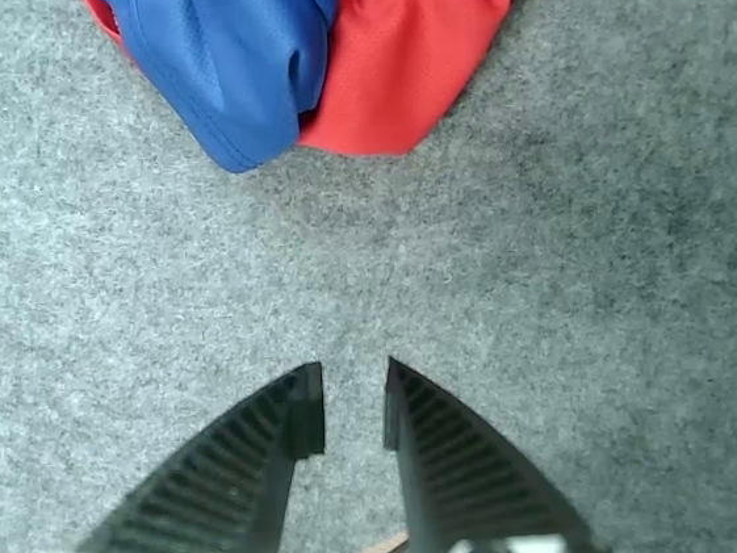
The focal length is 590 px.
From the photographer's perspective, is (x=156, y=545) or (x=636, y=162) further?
(x=636, y=162)

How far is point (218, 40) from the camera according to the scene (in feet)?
0.547

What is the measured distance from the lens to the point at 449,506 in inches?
3.49

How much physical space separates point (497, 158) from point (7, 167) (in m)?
0.190

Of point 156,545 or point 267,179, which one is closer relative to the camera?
point 156,545

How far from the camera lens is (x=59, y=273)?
237 mm

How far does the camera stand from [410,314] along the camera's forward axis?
22.7 cm

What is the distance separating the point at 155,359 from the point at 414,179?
12.6cm

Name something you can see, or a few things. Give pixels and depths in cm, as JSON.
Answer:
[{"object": "blue shirt", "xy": [221, 50], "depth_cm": 16.8}, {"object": "red shirt", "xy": [405, 50], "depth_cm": 17.3}]

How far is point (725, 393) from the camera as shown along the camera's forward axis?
0.735 feet

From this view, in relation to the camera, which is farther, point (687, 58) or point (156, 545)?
point (687, 58)

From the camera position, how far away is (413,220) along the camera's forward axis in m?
0.223

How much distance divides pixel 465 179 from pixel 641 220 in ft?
0.213

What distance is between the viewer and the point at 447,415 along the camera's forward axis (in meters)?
0.114

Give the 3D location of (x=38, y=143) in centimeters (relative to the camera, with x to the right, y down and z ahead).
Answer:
(-12.9, -5.2, 23.0)

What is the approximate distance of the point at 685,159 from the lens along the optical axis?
0.214m

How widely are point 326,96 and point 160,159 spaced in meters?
0.084

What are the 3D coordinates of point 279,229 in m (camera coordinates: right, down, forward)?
(-0.034, -0.018, 0.227)
